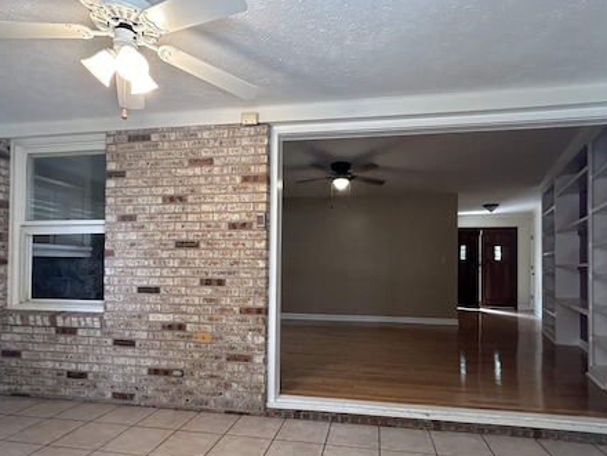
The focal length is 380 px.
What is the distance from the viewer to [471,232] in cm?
958

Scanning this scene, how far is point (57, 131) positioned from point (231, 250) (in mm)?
1805

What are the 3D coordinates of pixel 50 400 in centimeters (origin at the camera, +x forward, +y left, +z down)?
(300, 205, 141)

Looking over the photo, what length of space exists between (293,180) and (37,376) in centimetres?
395

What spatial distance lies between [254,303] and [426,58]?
192cm

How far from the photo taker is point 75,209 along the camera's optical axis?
3378 millimetres

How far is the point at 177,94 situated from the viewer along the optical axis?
2.68 meters

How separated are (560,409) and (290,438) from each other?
1901 millimetres

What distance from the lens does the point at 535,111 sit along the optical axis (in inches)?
101

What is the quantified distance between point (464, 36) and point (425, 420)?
91.8 inches

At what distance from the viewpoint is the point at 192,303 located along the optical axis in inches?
112

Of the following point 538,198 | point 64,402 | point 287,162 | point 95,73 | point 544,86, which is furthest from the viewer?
point 538,198

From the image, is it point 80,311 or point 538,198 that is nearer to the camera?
point 80,311

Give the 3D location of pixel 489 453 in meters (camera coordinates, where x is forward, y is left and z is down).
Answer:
(2.11, -1.12, 1.36)

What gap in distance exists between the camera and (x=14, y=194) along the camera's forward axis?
340 centimetres

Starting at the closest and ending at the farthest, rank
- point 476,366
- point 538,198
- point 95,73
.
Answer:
point 95,73
point 476,366
point 538,198

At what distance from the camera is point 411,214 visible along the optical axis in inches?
279

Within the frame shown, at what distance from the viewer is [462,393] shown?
2890mm

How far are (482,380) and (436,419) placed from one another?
1063mm

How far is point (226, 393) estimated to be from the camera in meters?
2.72

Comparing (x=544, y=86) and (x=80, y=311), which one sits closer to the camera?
(x=544, y=86)

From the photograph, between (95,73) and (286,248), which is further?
(286,248)

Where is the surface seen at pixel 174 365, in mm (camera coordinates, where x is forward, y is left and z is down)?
(2821, 982, 1058)
